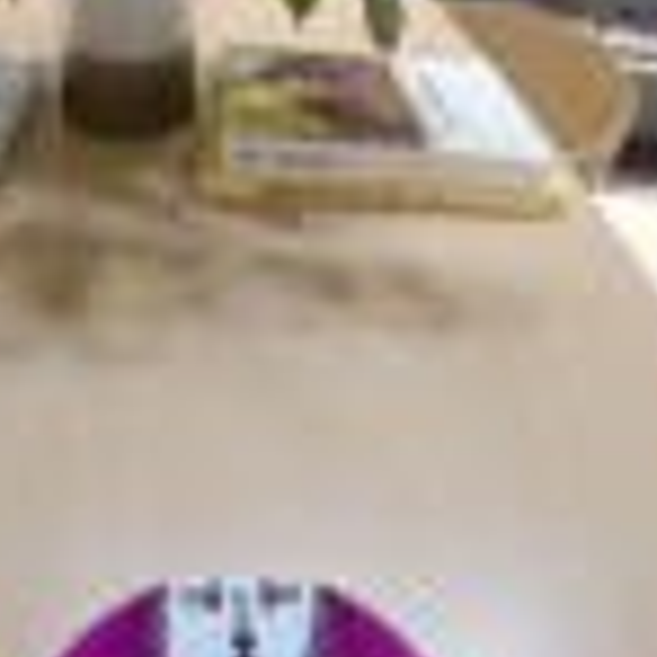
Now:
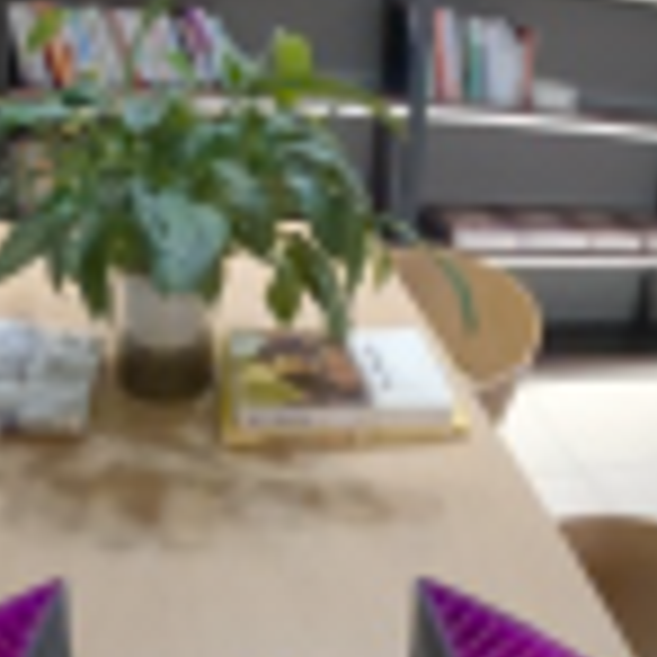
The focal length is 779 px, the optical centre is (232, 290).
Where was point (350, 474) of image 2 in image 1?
[395, 253]
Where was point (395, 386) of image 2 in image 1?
[463, 128]
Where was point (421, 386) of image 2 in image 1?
[502, 132]
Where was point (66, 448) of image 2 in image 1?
out of view
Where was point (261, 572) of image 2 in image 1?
[242, 406]
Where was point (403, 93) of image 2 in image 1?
out of view
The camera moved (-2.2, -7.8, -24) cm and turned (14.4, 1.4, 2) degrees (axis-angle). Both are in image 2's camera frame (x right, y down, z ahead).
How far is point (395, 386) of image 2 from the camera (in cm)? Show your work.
Same point in image 1: (463, 128)
Lens distortion: too large to triangulate
Depth by eye ~ 72.6 cm
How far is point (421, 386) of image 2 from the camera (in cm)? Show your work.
Same point in image 1: (502, 132)
Lens distortion: too large to triangulate
Depth by eye ~ 72.8 cm
